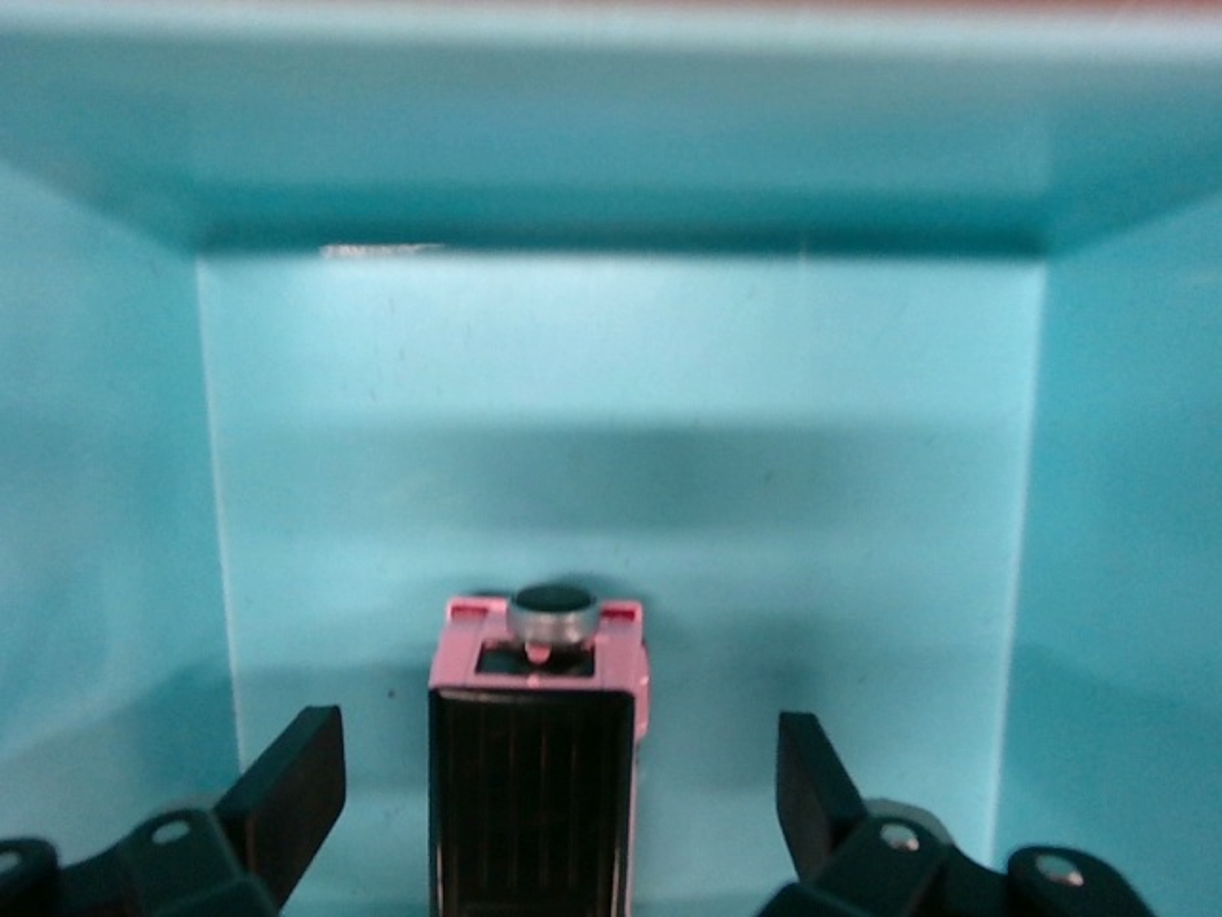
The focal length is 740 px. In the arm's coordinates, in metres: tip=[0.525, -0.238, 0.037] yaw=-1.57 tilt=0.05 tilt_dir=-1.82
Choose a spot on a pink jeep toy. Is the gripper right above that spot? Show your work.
Pink jeep toy: at (539, 755)
Spot straight below the gripper: (567, 730)
Offset right in the picture ~ -0.006 m
Offset up in the picture ~ 0.000 m
Picture right, in the arm's axes = (cos(yaw), sin(yaw)) = (cos(-1.57), sin(-1.57)) = (0.001, -1.000)
Picture up, in the arm's axes = (-sin(yaw), cos(yaw)) = (1.000, 0.001)
Move = offset right * picture right + offset up * picture up = -0.006 * (0.001, -1.000) + 0.000 * (1.000, 0.001) = (0.000, 0.006) m
New position = tip + move = (0.525, -0.238) + (0.000, 0.006) = (0.525, -0.232) m
Length of the move = sqrt(0.000**2 + 0.006**2) = 0.006 m
Lined up (within 0.02 m)? 0.006 < 0.02, so yes
